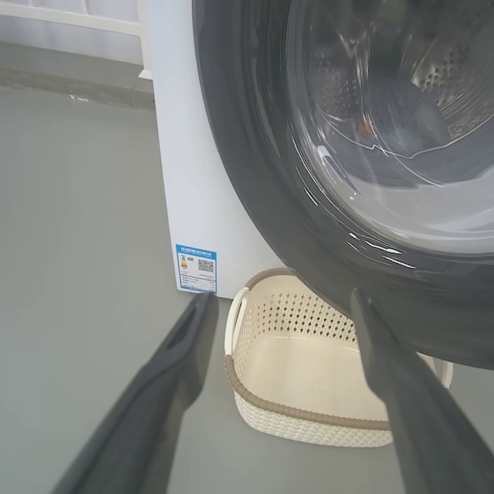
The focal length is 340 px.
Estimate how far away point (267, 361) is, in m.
0.548
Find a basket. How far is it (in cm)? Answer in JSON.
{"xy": [274, 381], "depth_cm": 52.4}
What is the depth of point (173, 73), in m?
0.370
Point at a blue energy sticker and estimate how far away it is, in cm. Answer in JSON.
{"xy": [198, 275], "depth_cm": 56.9}
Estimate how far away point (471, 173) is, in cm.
43.4
